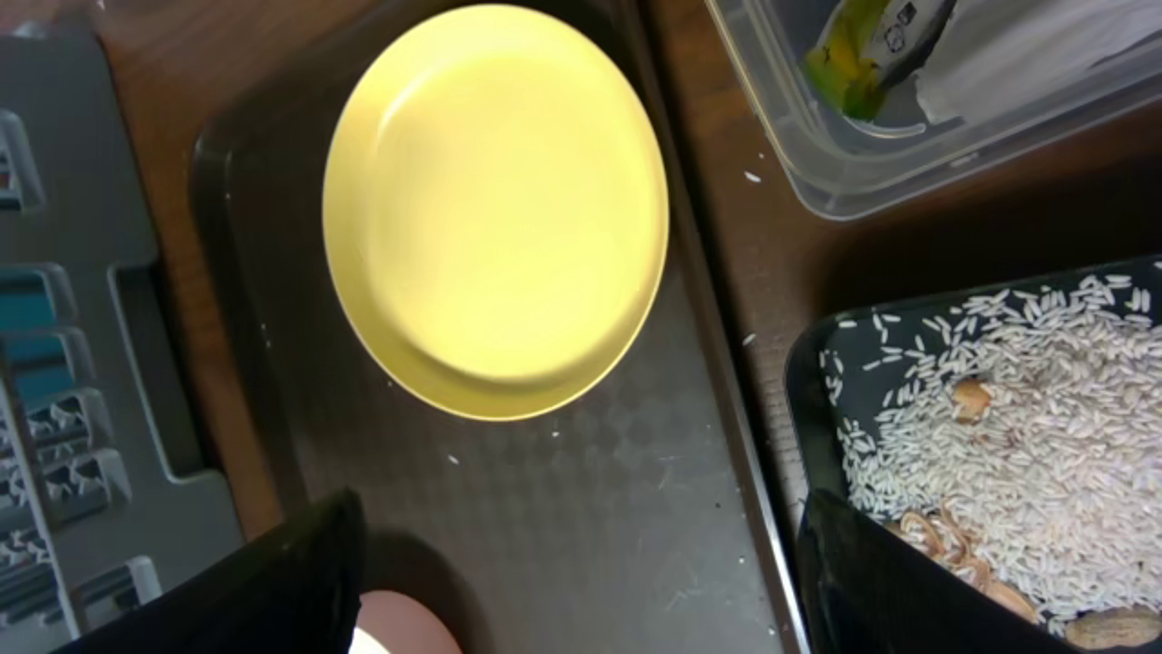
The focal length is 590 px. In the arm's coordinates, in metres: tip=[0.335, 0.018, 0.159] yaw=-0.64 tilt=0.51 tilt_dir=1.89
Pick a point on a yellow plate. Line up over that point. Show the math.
Yellow plate: at (498, 211)
Spot straight below the gripper: (745, 356)
Offset right in the image: about -0.116 m
Offset up in the image: about 0.061 m
Image right, in the arm's axes = (cos(yaw), sin(yaw)) = (cos(-0.64), sin(-0.64)) = (0.802, -0.597)
Image up, in the arm's axes = (-sin(yaw), cos(yaw)) = (0.597, 0.802)
Move = offset right * image right + offset up * image up = -0.116 * (0.802, -0.597) + 0.061 * (0.597, 0.802) = (-0.057, 0.118) m
New position = tip + move = (0.335, 0.018) + (-0.057, 0.118) = (0.278, 0.136) m
Distance to move = sqrt((-0.057)^2 + 0.118^2) = 0.131 m
Already lined up (within 0.02 m)? 0.131 >= 0.02, so no
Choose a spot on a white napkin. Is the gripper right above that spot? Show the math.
White napkin: at (1019, 46)
Spot straight below the gripper: (745, 356)
Offset right in the image: about 0.076 m
Offset up in the image: about 0.102 m
Image right, in the arm's axes = (cos(yaw), sin(yaw)) = (cos(-0.64), sin(-0.64)) = (0.802, -0.597)
Image up, in the arm's axes = (-sin(yaw), cos(yaw)) = (0.597, 0.802)
Move = offset right * image right + offset up * image up = 0.076 * (0.802, -0.597) + 0.102 * (0.597, 0.802) = (0.122, 0.036) m
New position = tip + move = (0.335, 0.018) + (0.122, 0.036) = (0.457, 0.054) m
Distance to move = sqrt(0.122^2 + 0.036^2) = 0.127 m
Lined up (within 0.02 m)? 0.127 >= 0.02, so no
